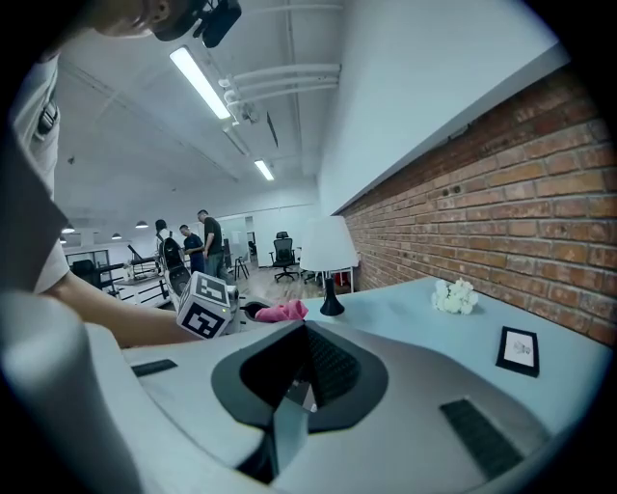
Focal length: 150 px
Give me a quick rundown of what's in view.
A gripper is in the foreground over a pale table holding a lamp, white flowers, a small black-framed picture and a pink cloth. A brick wall runs along the right, and someone's arm is at the left next to a marker-covered cube. Behind that is an open room with a few people standing and some office chairs.
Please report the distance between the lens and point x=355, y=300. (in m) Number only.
0.60
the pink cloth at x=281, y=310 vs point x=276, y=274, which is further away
point x=276, y=274
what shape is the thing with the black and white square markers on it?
Roughly a cube.
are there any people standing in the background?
Yes, a few on the left.
